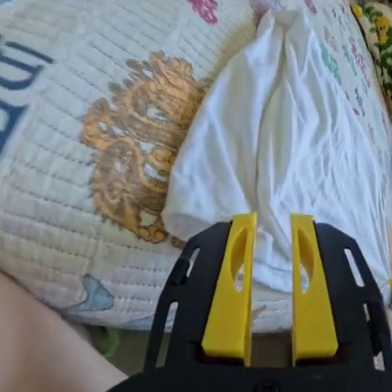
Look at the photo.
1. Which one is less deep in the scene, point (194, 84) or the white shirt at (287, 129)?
point (194, 84)
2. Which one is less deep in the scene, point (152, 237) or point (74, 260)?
point (74, 260)
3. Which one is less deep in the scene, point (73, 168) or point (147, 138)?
point (73, 168)
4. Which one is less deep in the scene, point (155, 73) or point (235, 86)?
point (155, 73)
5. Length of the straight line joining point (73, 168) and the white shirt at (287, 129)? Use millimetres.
245 mm
